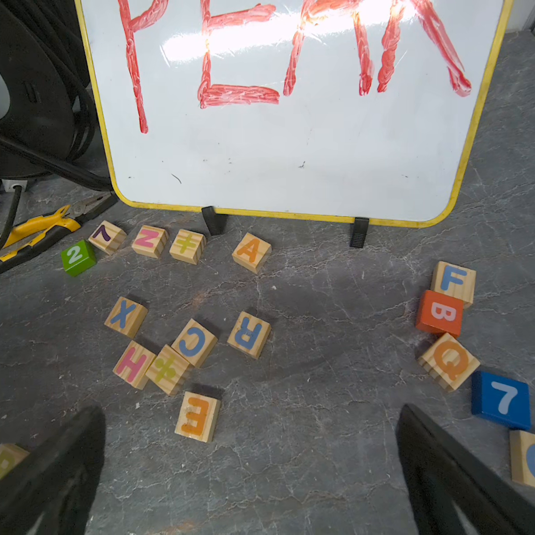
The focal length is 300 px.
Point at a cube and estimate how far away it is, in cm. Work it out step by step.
Position in the image: (500, 394)
Endpoints: (495, 421), (507, 378)
Apparent size = sqrt((507 - 495)^2 + (421 - 378)^2) = 45 px
Physical size ≈ 3.1 cm
Depth = focal length * physical size / apparent size = 300 * 3.1 / 45 = 20.7 cm
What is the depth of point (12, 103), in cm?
31.9
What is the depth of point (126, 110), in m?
0.31
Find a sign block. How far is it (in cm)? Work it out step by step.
Position in the image: (200, 407)
Endpoints: (180, 412), (215, 422)
Apparent size = sqrt((215 - 180)^2 + (422 - 412)^2) = 36 px
Physical size ≈ 3.1 cm
Depth = focal length * physical size / apparent size = 300 * 3.1 / 36 = 25.8 cm
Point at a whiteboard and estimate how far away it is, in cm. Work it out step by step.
Position in the image: (339, 147)
Endpoints: (98, 113), (480, 113)
Apparent size = 480 - 98 = 382 px
Physical size ≈ 35.5 cm
Depth = focal length * physical size / apparent size = 300 * 35.5 / 382 = 27.9 cm
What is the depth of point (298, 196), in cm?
30.5
